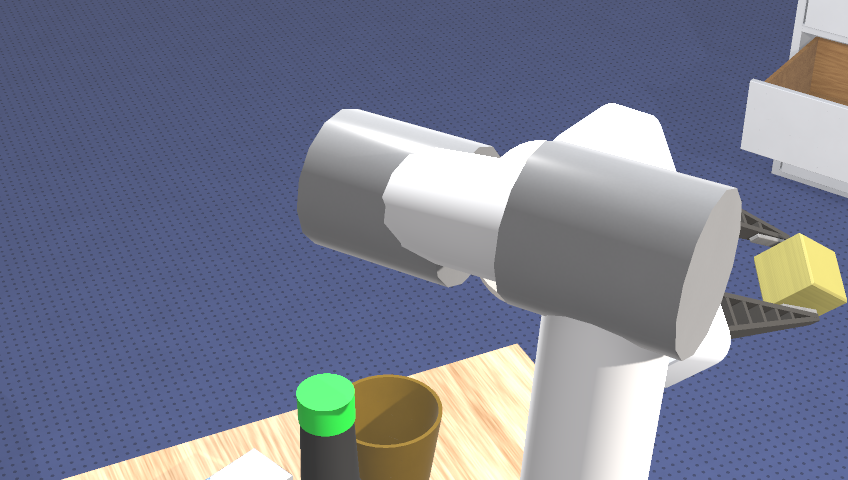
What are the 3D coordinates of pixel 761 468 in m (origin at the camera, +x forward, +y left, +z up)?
(2.163, -0.522, -0.354)

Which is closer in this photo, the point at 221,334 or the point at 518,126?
the point at 221,334

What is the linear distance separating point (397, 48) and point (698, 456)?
5.039 feet

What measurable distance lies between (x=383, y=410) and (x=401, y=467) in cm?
7.2

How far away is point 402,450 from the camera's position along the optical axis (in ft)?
3.31

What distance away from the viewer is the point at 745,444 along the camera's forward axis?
2209mm

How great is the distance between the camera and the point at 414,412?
107.6 cm

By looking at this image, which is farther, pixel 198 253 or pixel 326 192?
pixel 198 253

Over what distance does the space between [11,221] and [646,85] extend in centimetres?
144.6

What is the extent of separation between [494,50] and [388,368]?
1.24 m

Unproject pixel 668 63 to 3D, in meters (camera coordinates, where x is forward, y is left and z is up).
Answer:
(3.325, -0.582, 0.420)

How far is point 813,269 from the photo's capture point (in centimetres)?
70.4

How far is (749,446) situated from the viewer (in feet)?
7.23

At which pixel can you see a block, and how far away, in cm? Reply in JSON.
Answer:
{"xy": [800, 275], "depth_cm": 70.4}

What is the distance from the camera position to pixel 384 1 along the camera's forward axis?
3629 mm

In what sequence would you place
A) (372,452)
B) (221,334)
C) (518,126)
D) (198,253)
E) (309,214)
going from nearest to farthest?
1. (309,214)
2. (372,452)
3. (221,334)
4. (198,253)
5. (518,126)

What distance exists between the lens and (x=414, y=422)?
1.08 metres

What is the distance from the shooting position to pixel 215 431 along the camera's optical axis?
7.346 feet
